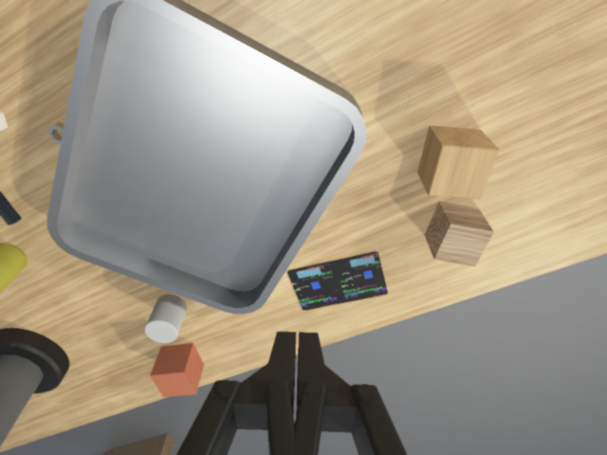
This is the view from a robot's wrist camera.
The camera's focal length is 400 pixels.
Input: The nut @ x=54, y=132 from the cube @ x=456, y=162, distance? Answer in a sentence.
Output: The segment joining the nut @ x=54, y=132 and the cube @ x=456, y=162 has a length of 11.5 in.
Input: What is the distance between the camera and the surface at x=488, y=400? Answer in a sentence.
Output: The image puts the surface at x=488, y=400 at a depth of 80.7 in.
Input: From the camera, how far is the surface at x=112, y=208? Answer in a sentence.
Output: Looking through the camera, the surface at x=112, y=208 is about 13.4 in away.
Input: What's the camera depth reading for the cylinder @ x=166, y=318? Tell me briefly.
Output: The cylinder @ x=166, y=318 lies at roughly 14.6 in from the camera.
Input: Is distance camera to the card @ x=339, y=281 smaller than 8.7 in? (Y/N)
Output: N
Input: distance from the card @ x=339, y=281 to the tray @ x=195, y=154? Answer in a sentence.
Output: The distance separating the card @ x=339, y=281 and the tray @ x=195, y=154 is roughly 6.8 in.
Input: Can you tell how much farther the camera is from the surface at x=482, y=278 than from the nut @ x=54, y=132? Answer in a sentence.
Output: Subtracting the depth of the nut @ x=54, y=132 from that of the surface at x=482, y=278 gives 2.9 in.
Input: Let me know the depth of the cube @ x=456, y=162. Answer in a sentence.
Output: The z-distance from the camera to the cube @ x=456, y=162 is 10.7 in.
